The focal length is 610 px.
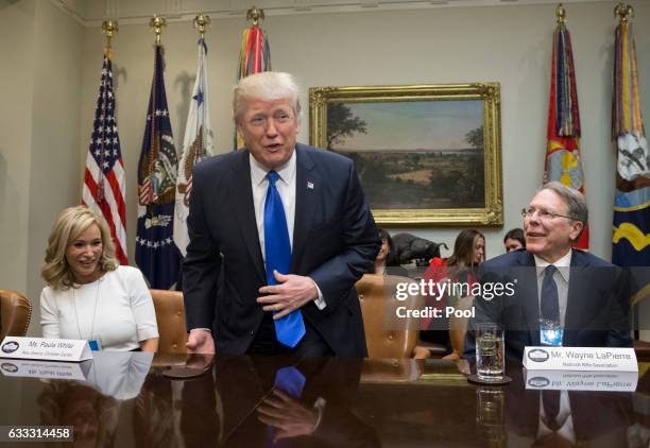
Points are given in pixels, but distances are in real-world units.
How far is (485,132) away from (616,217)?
1.43m

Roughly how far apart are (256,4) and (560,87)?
316 centimetres

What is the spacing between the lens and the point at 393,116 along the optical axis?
20.1 feet

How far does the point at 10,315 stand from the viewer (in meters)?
2.39

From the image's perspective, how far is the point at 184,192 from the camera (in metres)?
5.78

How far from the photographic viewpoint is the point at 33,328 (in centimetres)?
581

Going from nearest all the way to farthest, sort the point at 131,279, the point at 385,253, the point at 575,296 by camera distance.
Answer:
the point at 575,296
the point at 131,279
the point at 385,253

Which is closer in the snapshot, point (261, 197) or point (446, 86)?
point (261, 197)

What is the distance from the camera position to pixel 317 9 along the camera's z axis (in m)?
6.31

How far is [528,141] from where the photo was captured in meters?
6.02

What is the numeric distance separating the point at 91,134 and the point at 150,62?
1.04m

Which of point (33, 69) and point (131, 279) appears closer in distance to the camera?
point (131, 279)

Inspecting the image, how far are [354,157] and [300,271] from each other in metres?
4.25

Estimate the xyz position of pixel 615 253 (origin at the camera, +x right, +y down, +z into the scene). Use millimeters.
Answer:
(2667, 268, 5629)

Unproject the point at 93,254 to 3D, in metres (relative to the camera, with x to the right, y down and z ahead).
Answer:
(-1.09, 0.14, 2.88)

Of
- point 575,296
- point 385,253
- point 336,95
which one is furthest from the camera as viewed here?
point 336,95

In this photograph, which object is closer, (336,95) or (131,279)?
(131,279)

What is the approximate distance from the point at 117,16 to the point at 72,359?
5.73m

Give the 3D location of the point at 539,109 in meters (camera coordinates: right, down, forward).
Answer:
(2.10, -1.12, 6.01)

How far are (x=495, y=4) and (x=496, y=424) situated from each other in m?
5.76

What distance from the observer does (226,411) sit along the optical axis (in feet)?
3.86

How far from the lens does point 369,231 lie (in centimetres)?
216

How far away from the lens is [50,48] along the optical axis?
5.91 metres
